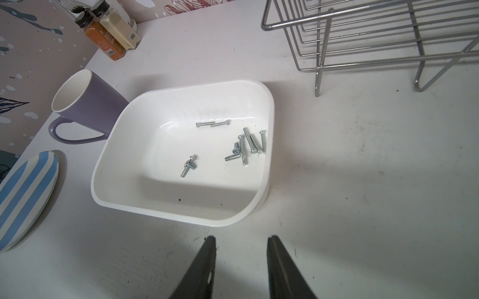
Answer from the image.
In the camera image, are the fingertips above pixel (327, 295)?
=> yes
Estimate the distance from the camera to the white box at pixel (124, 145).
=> 0.264 metres
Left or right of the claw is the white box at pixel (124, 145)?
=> left
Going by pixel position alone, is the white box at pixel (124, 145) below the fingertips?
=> no
